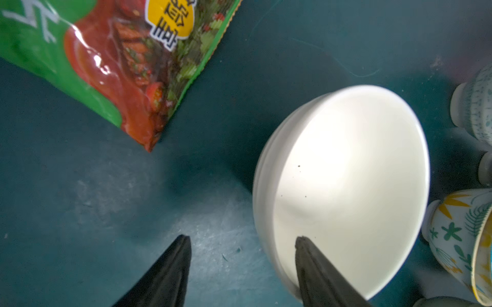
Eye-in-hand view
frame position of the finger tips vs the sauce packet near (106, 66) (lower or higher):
lower
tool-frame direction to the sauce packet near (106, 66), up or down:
up
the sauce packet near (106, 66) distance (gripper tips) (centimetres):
10.6
